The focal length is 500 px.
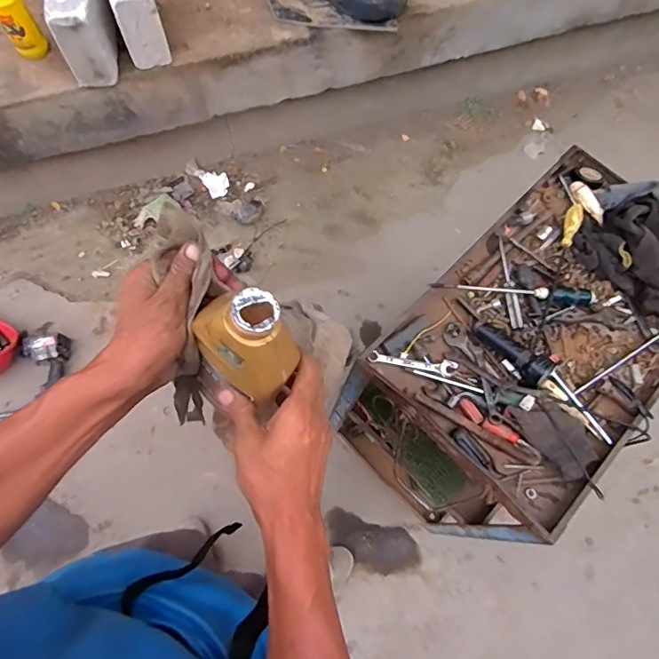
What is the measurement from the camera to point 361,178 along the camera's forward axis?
176.2 centimetres

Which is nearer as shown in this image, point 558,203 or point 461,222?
point 558,203

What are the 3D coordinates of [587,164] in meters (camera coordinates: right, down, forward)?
(0.514, -0.328, 0.988)

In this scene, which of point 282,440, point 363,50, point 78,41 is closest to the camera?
point 282,440

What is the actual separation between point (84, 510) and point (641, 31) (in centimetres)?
245.7

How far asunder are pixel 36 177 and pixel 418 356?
1382mm

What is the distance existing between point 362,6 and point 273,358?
4.356ft

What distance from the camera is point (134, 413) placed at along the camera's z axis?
1427mm

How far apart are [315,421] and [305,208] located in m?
1.413

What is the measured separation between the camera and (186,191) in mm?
1747

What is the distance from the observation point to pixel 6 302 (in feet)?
5.137

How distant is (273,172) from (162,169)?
0.379 meters

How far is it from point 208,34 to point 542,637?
186.8 cm

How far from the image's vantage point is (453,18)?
146.9cm

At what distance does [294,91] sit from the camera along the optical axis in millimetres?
1532

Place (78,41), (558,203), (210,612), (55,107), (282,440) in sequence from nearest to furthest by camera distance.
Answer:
(282,440)
(210,612)
(558,203)
(78,41)
(55,107)

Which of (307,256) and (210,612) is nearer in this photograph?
(210,612)

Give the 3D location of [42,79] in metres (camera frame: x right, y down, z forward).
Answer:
(-0.753, -0.655, 1.298)

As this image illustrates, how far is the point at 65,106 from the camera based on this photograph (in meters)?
1.306

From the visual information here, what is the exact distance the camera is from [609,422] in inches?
32.25

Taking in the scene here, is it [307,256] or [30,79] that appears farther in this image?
[307,256]

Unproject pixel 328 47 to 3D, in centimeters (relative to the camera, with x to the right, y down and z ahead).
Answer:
(-0.4, -80.8, 142.0)

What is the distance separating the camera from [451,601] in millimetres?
1342
